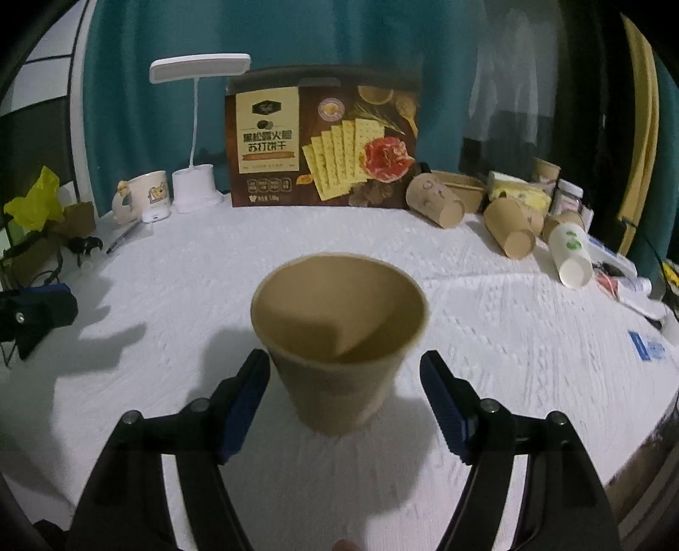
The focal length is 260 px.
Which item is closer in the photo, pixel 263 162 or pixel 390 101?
pixel 390 101

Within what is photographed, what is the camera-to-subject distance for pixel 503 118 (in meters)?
0.834

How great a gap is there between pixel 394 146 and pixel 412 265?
22.8 centimetres

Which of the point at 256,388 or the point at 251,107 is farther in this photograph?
the point at 251,107

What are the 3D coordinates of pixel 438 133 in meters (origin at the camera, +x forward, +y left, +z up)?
(0.447, -0.196, 0.309)

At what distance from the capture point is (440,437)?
0.428 ft

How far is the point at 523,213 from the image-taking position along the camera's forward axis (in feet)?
1.033

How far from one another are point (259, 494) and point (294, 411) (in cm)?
5.9

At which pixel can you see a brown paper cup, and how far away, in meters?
[340,339], 0.152 meters

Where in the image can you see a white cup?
(571, 254)

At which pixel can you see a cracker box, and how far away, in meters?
(323, 140), 0.380 meters

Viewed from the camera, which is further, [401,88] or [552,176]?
[552,176]

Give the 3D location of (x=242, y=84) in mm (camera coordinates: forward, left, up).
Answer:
(316, 168, 331)

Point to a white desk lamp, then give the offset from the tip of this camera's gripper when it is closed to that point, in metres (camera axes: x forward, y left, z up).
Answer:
[195,187], offset (0.312, 0.299, 0.232)

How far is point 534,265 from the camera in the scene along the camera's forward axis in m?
0.304

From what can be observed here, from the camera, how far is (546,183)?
423mm

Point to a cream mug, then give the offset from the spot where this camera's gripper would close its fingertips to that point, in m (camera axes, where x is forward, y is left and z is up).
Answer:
(149,195), offset (0.262, 0.388, 0.212)

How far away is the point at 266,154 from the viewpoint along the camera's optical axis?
391mm

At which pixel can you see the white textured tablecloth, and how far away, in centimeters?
(488, 339), 19.6 centimeters

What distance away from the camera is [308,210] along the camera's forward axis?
430 millimetres

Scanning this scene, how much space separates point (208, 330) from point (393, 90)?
0.422 m

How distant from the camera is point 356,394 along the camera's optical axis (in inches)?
3.73

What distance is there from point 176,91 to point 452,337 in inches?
27.15
